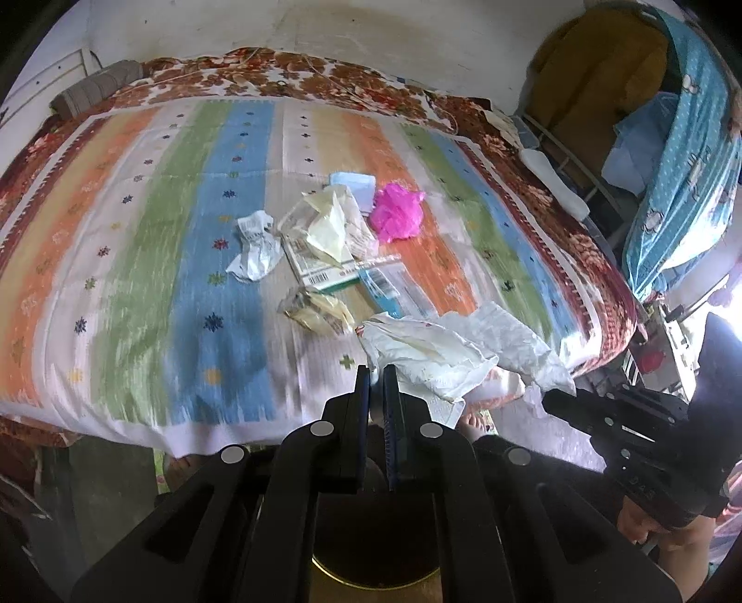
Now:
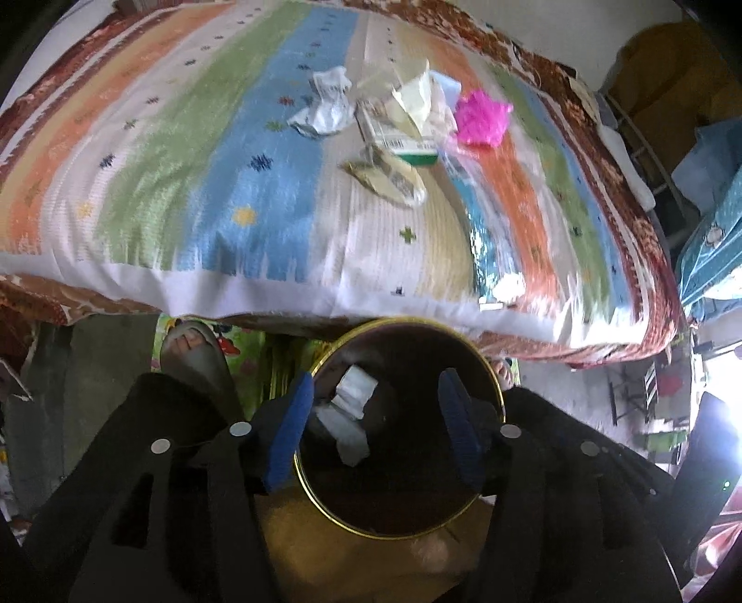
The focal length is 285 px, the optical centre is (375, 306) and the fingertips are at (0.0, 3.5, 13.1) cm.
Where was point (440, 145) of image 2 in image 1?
[361, 264]
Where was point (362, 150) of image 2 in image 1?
[294, 294]
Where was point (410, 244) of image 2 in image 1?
[350, 369]
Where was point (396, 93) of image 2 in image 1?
[311, 237]
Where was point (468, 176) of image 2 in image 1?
[390, 288]
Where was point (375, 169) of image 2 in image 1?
[308, 310]
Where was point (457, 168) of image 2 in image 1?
[379, 283]
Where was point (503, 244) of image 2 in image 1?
[432, 342]
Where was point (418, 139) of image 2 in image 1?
[340, 266]
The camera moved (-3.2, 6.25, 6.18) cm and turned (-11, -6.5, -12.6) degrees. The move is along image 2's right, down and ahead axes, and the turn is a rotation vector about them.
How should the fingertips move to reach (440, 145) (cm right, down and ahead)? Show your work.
Same point in image 1: (361, 264)
Lens distortion: too large to triangulate
Depth by eye: about 27.5 cm
Right of the camera: about 7.3 cm
Down from the camera: about -17.9 cm
From the fingertips = (right, down, depth) - fingertips = (7.3, -17.9, 27.5) - (0.0, 3.5, 13.1) = (7.3, -21.4, 14.4) cm
If I closed now, would that point be between the fingertips? no
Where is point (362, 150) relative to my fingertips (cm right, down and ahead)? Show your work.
Same point in image 1: (294, 294)
Lens distortion: too large to triangulate
Depth by eye: about 26.9 cm
Right of the camera: about -1.3 cm
Down from the camera: about -16.5 cm
From the fingertips = (right, down, depth) - fingertips = (-1.3, -16.5, 26.9) - (0.0, 3.5, 13.1) = (-1.3, -20.0, 13.8) cm
If I closed now, would that point be between the fingertips? no
